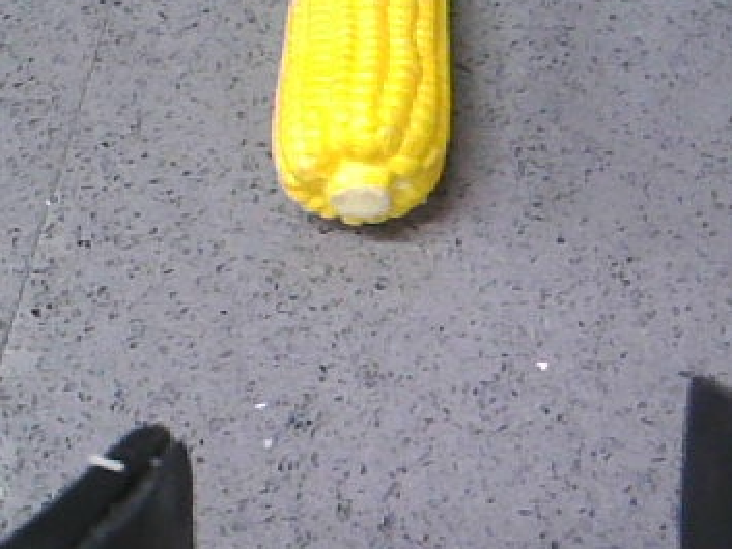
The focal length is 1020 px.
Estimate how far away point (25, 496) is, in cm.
26.0
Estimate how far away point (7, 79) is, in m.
0.336
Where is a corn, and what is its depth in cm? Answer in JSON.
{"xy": [361, 104], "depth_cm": 27.5}
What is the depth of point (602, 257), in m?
0.299
